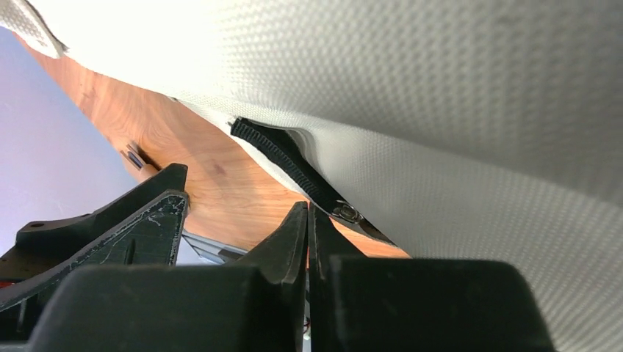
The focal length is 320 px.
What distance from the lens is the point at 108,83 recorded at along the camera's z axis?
1.043 feet

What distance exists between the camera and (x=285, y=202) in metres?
0.224

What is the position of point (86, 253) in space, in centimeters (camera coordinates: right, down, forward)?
(-11.3, 4.0, 15.8)

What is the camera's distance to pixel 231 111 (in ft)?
0.343

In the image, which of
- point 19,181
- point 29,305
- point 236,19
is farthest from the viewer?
point 19,181

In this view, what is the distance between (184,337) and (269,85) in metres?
0.057

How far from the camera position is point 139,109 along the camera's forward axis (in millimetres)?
305

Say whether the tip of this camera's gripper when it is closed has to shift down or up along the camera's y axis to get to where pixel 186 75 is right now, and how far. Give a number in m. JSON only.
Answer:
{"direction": "up", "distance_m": 0.047}

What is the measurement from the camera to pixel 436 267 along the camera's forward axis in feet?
0.113

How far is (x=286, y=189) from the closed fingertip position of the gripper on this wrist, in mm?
61

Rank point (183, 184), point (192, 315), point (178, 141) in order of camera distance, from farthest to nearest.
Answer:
point (178, 141) > point (183, 184) > point (192, 315)

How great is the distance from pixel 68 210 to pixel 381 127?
614 millimetres

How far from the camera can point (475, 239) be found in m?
0.076

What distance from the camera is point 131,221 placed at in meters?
0.165

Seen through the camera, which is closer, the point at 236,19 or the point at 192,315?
the point at 192,315

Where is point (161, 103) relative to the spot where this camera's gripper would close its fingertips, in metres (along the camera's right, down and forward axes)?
(-0.115, -0.076, 0.108)

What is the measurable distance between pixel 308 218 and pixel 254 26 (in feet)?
0.258

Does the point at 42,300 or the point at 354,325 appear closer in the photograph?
the point at 354,325

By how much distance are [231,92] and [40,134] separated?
0.582 metres

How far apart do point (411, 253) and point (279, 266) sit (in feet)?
0.154

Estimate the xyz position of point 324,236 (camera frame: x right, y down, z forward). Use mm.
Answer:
(5, 20, 101)

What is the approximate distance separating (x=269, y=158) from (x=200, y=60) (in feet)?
0.144

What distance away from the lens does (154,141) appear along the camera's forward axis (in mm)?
343

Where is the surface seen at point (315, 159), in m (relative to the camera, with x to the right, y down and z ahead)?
(0.002, -0.005, 0.108)

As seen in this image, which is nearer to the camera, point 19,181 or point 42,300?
point 42,300

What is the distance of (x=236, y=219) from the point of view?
327 mm

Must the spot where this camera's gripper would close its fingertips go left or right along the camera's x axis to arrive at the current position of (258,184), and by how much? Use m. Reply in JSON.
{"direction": "left", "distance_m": 0.030}
